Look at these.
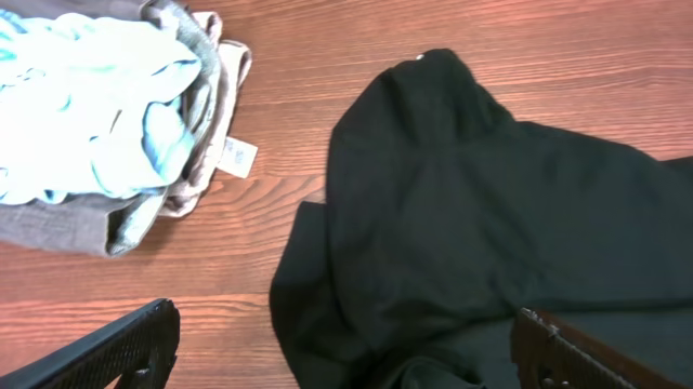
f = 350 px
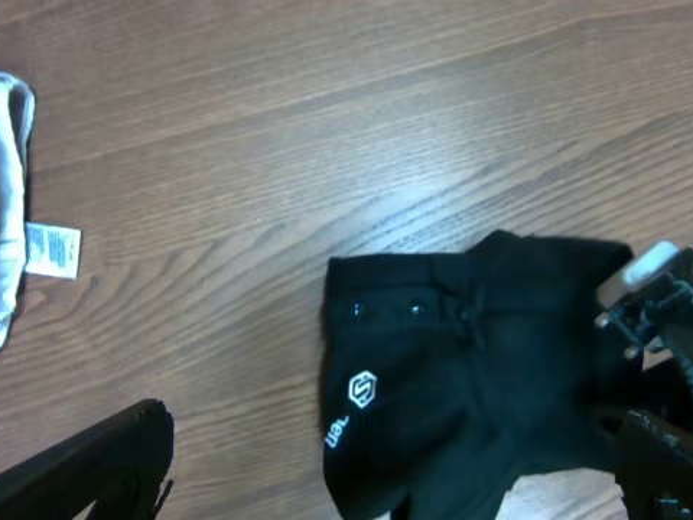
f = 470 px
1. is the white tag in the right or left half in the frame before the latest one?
left
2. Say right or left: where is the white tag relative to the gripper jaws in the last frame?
left
